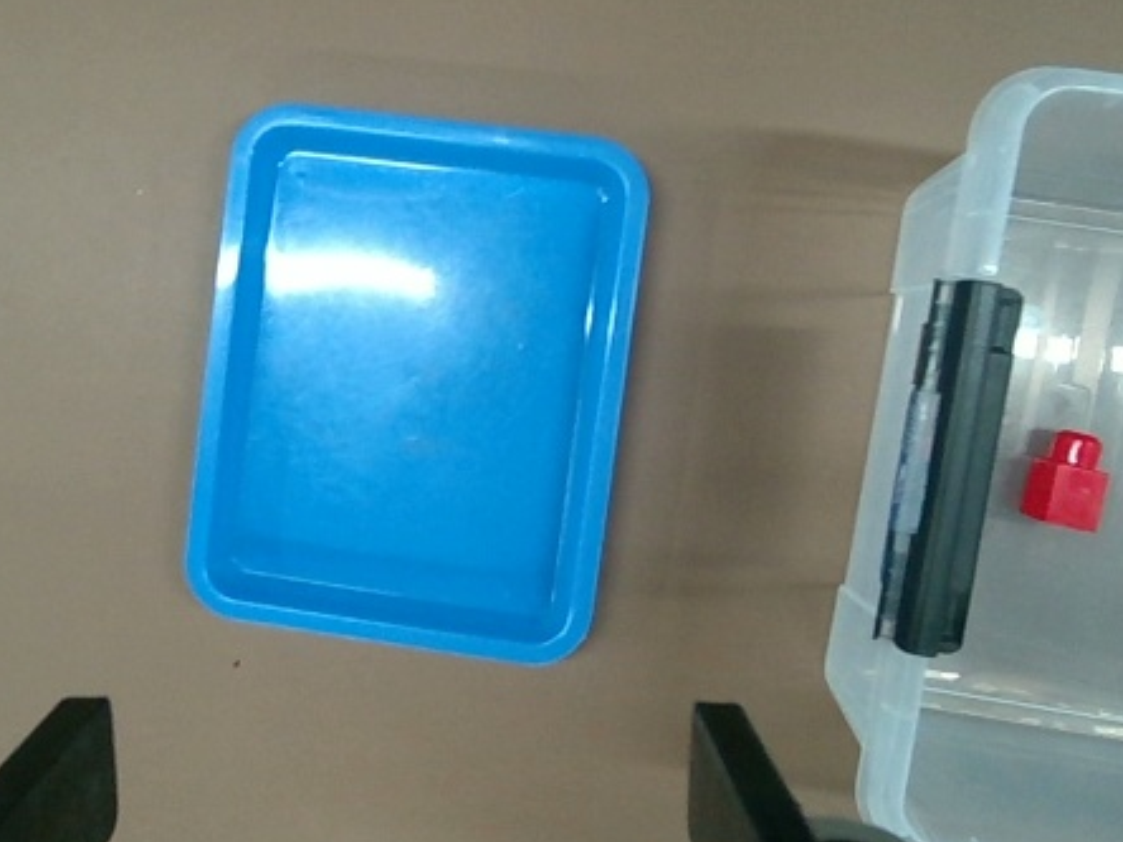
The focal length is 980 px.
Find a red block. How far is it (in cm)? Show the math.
Pixel: (1066, 484)
Opposite edges: (1056, 523), (1080, 430)
Apparent span = sqrt((1080 - 1056)**2 + (523 - 430)**2) = 96 px
True span ~ 5.8 cm
Depth = focal length * true span / apparent span = 980 * 5.8 / 96 = 59.2 cm
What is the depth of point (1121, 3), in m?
0.60
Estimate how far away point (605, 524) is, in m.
0.64
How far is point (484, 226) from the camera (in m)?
0.64
